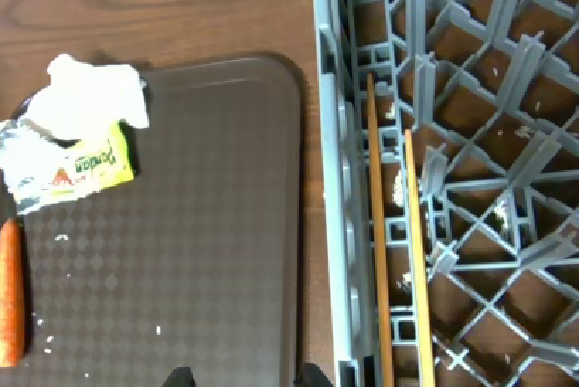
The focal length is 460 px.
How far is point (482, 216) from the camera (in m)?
0.29
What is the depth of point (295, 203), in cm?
35.4
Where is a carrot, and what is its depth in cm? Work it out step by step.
Position in the image: (9, 312)
Edges: (6, 221), (6, 366)
Span in the image = 366 - 221 = 145 px
Physical span ≈ 13.2 cm
Distance = focal length × physical span / span in the image = 460 × 13.2 / 145 = 41.9 cm
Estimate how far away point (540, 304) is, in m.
0.29
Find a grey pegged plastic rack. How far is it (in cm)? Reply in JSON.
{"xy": [578, 213], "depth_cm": 27.3}
